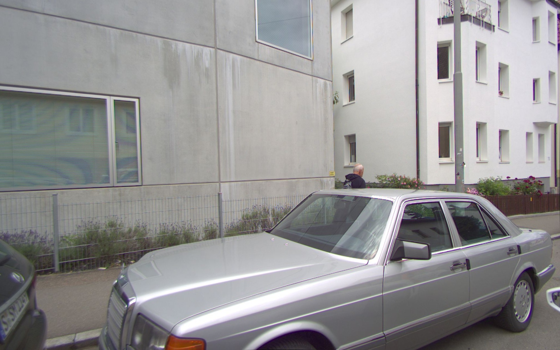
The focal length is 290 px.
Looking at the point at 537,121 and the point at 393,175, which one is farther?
the point at 537,121

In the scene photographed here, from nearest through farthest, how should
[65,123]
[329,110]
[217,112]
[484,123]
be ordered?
[217,112] < [329,110] < [484,123] < [65,123]

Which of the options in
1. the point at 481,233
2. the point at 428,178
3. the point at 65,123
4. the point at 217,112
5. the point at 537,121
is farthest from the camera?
the point at 537,121

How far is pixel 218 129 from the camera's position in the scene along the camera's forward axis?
6525mm

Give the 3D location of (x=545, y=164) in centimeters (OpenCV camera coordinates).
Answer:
(1938, -90, 2115)

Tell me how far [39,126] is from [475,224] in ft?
61.9

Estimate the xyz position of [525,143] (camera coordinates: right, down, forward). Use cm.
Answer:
(1388, -182, 1640)

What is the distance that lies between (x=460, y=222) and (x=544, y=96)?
733 inches

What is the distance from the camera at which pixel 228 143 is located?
668cm

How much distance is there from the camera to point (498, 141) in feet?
49.5

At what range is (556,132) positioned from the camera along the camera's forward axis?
20552mm

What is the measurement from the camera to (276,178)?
770 centimetres

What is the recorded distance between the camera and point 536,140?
17.2 m

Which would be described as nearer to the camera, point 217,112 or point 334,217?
point 334,217

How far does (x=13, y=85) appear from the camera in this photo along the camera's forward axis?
187 inches

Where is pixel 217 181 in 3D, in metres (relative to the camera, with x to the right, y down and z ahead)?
(-1.46, 0.11, 6.52)

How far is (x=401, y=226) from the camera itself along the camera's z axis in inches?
156

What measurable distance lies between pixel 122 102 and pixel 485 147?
13686mm

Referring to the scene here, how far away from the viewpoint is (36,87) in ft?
16.1

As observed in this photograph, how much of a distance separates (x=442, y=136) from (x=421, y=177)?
17.3ft

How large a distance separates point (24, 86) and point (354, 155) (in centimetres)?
1276

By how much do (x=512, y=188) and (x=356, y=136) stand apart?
7170 mm

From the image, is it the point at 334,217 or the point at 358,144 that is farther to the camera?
the point at 358,144
